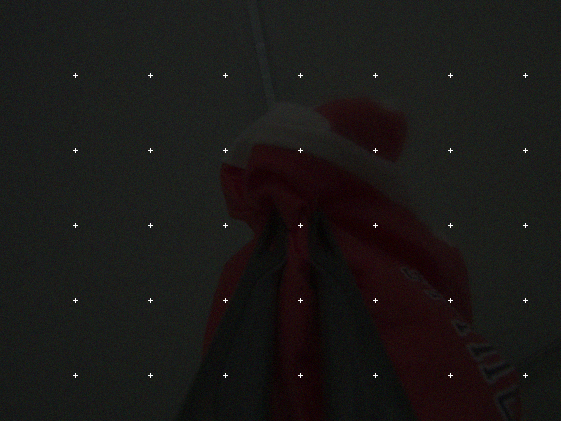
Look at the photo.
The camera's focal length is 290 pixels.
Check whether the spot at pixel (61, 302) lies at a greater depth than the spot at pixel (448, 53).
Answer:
No.
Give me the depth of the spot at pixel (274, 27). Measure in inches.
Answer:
17.6
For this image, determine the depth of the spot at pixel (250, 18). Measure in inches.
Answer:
17.1
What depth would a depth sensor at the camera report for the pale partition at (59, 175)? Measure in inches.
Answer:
16.9
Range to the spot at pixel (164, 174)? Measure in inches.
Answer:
18.3
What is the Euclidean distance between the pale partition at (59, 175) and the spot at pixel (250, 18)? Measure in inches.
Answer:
15.0
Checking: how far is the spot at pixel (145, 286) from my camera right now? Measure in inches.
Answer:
18.9
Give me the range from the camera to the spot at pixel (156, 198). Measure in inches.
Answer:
18.3
